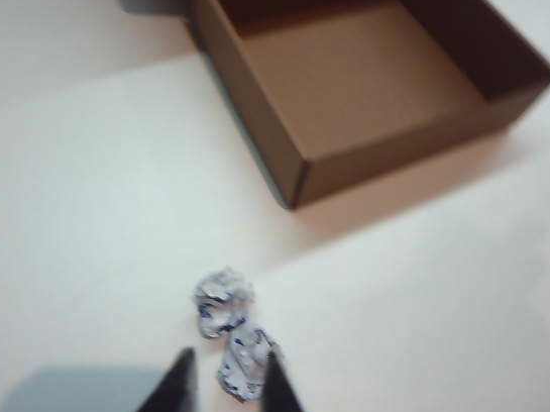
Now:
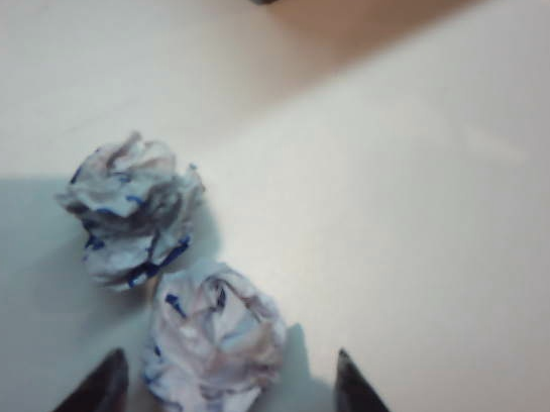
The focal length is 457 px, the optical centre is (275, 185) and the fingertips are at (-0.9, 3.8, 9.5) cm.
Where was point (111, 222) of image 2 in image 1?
[216, 303]
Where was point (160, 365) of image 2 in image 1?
[228, 371]
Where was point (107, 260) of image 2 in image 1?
[211, 321]
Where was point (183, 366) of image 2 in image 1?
[239, 372]
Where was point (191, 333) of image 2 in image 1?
[245, 354]
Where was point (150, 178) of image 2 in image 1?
[234, 285]
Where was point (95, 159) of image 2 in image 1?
[208, 276]
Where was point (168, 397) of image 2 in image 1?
[231, 385]
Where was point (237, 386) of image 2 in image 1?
[262, 382]
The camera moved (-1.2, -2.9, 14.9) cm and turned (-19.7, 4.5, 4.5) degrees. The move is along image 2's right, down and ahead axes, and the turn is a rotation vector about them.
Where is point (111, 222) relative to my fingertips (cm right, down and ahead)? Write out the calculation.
In image 1: (216, 303)
Lens distortion: small
Corrected for the turn = (216, 303) rotated by (19.7, -4.5, -4.5) degrees = (184, 149)
Disparity in x = 184 - 111 = 73 px
Pixels from centre = 184 - 275 = -91 px
Depth = (focal length · move right - pixels from centre · move ahead) / disparity = (457 · (-1.2) - (-91) · 14.9) / 73 = (-548.4 - (-1355.9)) / 73 = 807.5 / 73 = 11.1 cm
Right of the camera = (x - centre x) · depth / focal length = (111 - 275) · 11.1 / 457 = -4.0 cm
Down from the camera = (y - centre y) · depth / focal length = (222 - 185) · 11.1 / 457 = 0.9 cm
From the fingertips = (right, down, depth) - fingertips = (-4.0, 0.9, 11.1) - (-0.9, 3.8, 9.5) = (-3.1, -2.9, 1.6) cm
Between the fingers? no
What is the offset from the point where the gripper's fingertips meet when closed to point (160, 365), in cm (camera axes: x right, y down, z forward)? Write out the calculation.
In image 1: (228, 371)
Lens distortion: small
Corrected for the turn = (228, 371) rotated by (19.7, -4.5, -4.5) degrees = (204, 210)
Disparity in y = 210 - 365 = -155 px
Pixels from centre = 210 - 185 = 25 px
Depth = (focal length · move down - pixels from centre · move ahead) / disparity = (457 · (-2.9) - 25 · 14.9) / (-155) = (-1325.3 - 372.5) / (-155) = -1697.8 / (-155) = 11.0 cm
Right of the camera = (x - centre x) · depth / focal length = (160 - 275) · 11.0 / 457 = -2.8 cm
Down from the camera = (y - centre y) · depth / focal length = (365 - 185) · 11.0 / 457 = 4.3 cm
From the fingertips = (right, down, depth) - fingertips = (-2.8, 4.3, 11.0) - (-0.9, 3.8, 9.5) = (-1.9, 0.5, 1.5) cm
Between the fingers? maybe
